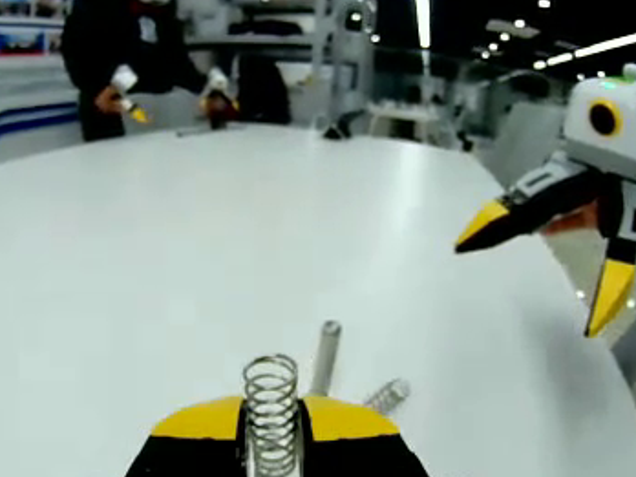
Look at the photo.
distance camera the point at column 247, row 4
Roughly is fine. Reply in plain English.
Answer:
In camera coordinates, the point at column 247, row 4 has a depth of 3.55 meters.
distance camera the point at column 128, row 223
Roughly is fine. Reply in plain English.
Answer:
In camera coordinates, the point at column 128, row 223 has a depth of 0.47 meters.
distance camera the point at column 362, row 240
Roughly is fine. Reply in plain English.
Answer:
In camera coordinates, the point at column 362, row 240 has a depth of 0.50 meters.
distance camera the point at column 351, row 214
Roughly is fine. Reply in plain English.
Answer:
In camera coordinates, the point at column 351, row 214 has a depth of 0.59 meters.
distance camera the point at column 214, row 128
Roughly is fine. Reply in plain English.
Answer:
In camera coordinates, the point at column 214, row 128 has a depth of 1.43 meters.
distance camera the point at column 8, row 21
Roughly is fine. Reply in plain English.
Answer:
In camera coordinates, the point at column 8, row 21 has a depth of 1.34 meters.
